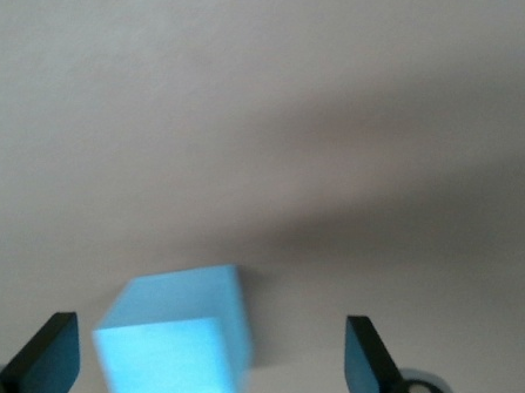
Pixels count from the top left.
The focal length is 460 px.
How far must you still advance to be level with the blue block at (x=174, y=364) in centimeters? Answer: Roughly 2.6 centimeters.
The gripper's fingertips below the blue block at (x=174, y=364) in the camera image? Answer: No.
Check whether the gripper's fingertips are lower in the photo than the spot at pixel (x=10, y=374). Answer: No.
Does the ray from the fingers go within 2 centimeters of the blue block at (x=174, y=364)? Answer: No
